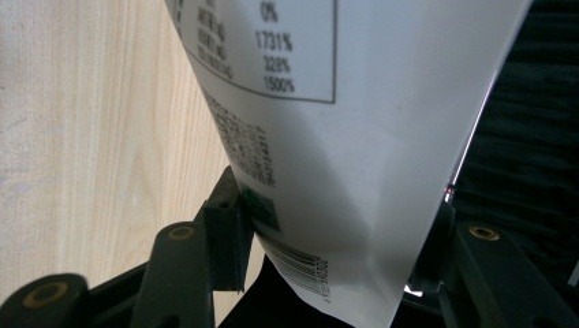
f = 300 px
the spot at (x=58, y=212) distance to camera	166 millimeters
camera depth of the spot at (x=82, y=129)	165 millimeters
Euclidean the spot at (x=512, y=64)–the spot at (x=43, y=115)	1609 millimeters
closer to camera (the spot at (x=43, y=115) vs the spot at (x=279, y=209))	the spot at (x=279, y=209)
